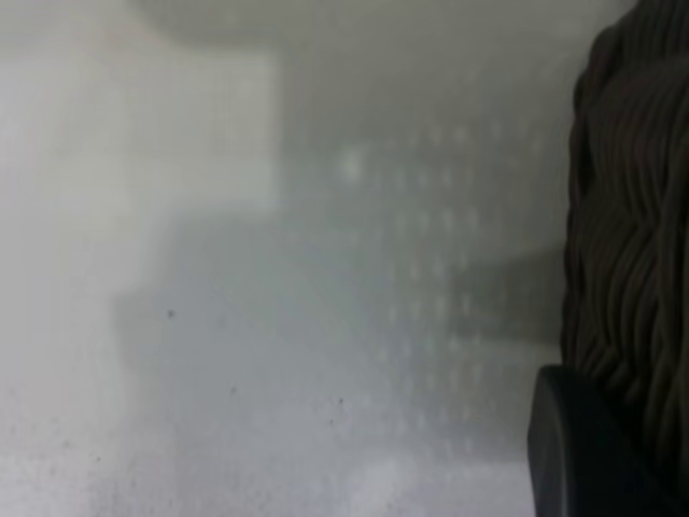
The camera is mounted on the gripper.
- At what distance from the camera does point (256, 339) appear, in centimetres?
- Around 17.4 centimetres.
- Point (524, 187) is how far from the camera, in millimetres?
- Around 165 millimetres.
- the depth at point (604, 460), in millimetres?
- Around 91 millimetres.
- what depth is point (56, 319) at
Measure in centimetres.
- Around 16.6 centimetres.
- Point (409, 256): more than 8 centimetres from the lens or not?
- Yes.
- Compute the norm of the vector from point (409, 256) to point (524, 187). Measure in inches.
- Around 1.3 inches.
